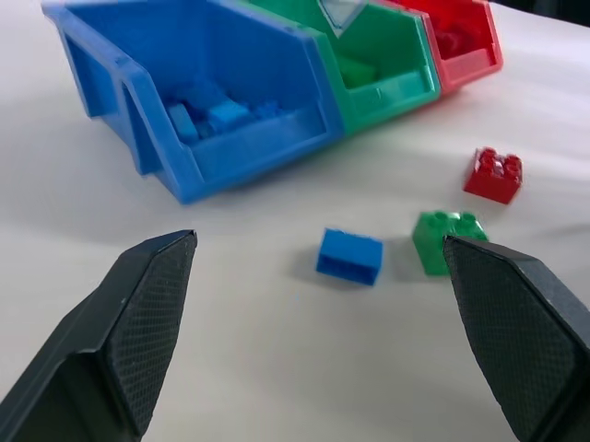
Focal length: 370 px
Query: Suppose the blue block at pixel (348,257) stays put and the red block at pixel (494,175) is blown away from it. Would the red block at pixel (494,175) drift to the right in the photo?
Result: yes
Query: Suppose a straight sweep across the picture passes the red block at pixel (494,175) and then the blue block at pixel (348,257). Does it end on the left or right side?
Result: left
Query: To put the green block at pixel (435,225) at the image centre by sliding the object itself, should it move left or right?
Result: left
